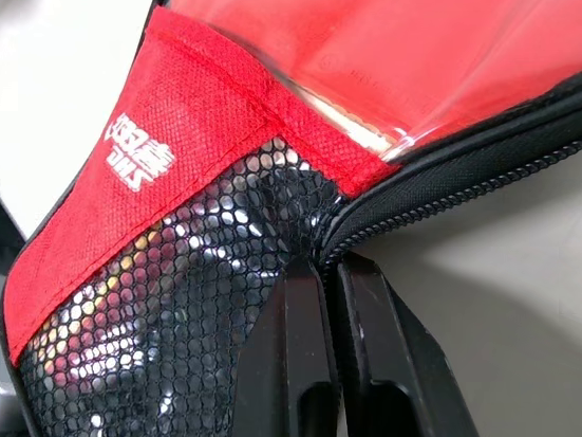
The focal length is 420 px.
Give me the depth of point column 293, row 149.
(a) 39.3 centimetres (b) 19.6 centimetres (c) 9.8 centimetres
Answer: (c) 9.8 centimetres
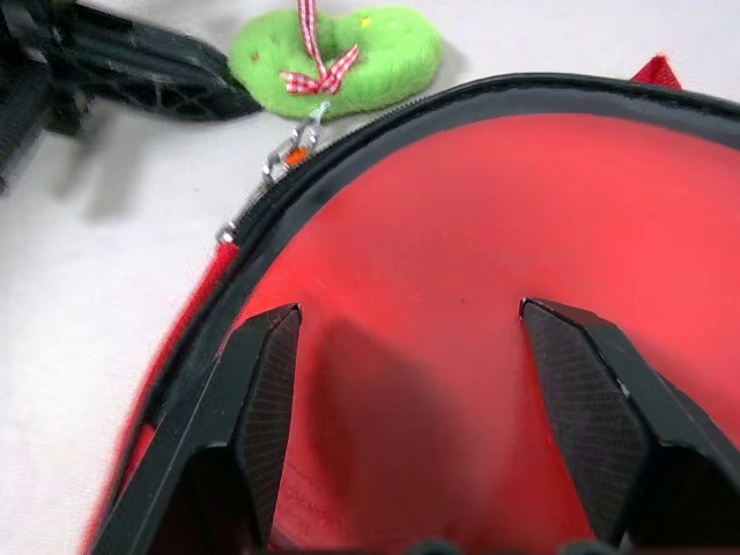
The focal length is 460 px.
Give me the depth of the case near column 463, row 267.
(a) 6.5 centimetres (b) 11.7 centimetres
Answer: (b) 11.7 centimetres
